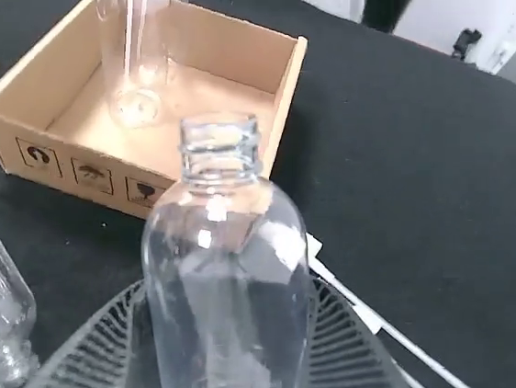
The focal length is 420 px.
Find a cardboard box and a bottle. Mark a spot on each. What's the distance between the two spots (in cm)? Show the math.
Cardboard box: at (54, 137), depth ≈ 21.0 cm
Bottle: at (223, 376), depth ≈ 10.4 cm
Offset in the image plane ≈ 11.5 cm
Depth offset = 21.0 - 10.4 = 10.6 cm
Distance = √(offset in the image plane² + depth offset²) = √(11.5² + 10.6²) = 15.6 cm
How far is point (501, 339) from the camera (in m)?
0.238
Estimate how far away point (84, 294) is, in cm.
21.9
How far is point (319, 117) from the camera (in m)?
0.307
